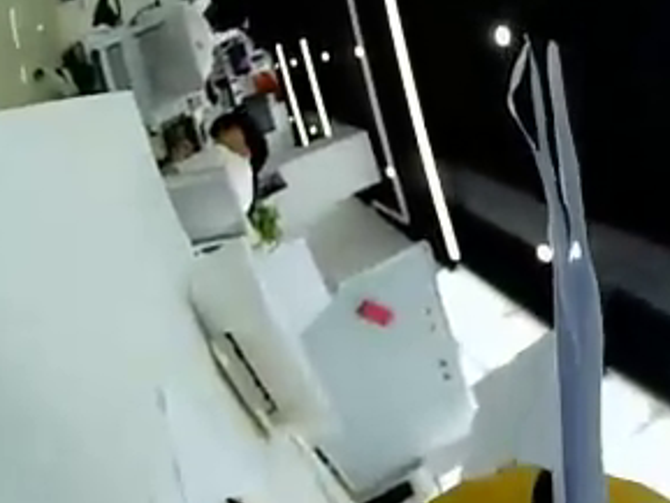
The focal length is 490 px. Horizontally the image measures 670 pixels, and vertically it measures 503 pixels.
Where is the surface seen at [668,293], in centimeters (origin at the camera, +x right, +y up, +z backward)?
(214.9, -29.2, -264.3)

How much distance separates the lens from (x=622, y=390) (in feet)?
10.372

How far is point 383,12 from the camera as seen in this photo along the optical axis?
490.2 centimetres

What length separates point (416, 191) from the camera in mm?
5949

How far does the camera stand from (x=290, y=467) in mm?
1013

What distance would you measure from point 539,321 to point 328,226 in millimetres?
3285

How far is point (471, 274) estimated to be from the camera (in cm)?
539.4

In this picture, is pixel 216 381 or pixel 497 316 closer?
pixel 216 381

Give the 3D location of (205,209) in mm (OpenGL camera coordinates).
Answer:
(-526, 155, -1890)

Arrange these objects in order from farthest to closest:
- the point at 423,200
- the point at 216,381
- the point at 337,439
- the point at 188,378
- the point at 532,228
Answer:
the point at 423,200
the point at 532,228
the point at 337,439
the point at 216,381
the point at 188,378

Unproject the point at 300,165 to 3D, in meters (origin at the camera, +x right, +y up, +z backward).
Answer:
(-0.493, 1.092, -6.392)

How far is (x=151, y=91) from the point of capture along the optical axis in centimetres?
231.9

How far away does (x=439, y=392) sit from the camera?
5.626 ft

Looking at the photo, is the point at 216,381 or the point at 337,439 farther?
the point at 337,439

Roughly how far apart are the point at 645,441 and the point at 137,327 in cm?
334.1

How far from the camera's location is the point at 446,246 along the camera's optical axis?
5.306m

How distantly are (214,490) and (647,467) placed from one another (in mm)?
3093

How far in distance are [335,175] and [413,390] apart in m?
5.102

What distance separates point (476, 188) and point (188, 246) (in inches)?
148.42

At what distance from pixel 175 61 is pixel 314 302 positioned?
5.321ft

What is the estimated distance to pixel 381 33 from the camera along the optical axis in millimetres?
5154

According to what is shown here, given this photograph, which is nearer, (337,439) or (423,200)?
(337,439)

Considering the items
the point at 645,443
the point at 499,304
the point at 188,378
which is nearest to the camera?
the point at 188,378
